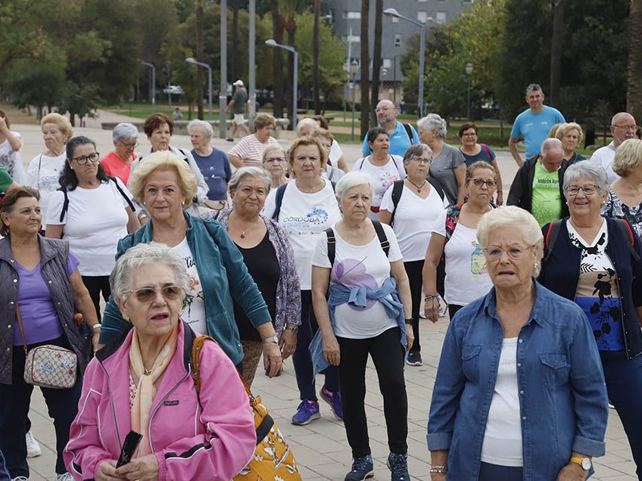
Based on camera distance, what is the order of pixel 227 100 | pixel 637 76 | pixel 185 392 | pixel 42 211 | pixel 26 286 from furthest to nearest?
1. pixel 227 100
2. pixel 637 76
3. pixel 42 211
4. pixel 26 286
5. pixel 185 392

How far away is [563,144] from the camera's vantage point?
10767mm

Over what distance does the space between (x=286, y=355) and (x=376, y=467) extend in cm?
94

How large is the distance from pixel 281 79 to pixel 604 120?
64.0ft

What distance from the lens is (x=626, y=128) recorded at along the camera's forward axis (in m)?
11.8

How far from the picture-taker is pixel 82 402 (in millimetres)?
3717

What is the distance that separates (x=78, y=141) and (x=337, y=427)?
271 centimetres

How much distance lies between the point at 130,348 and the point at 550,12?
4776 cm

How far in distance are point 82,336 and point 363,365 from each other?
163 cm

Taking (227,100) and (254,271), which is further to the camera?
(227,100)

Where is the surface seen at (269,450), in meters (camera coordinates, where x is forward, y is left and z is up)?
(3.84, 0.18, -0.73)

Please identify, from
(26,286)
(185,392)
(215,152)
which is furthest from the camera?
(215,152)

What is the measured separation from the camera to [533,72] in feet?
168

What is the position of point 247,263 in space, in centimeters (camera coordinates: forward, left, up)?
(664, 44, -14)

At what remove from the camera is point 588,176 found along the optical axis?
5.59 meters

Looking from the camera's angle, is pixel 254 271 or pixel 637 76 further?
pixel 637 76

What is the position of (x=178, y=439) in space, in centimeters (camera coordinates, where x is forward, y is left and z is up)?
(354, 46, -64)

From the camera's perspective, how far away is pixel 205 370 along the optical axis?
3.60 m

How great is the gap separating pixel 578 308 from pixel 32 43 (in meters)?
64.8

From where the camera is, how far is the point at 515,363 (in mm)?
3881

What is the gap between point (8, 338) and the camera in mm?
5899

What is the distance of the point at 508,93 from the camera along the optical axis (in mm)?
53139

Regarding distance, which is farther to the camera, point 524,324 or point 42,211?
point 42,211
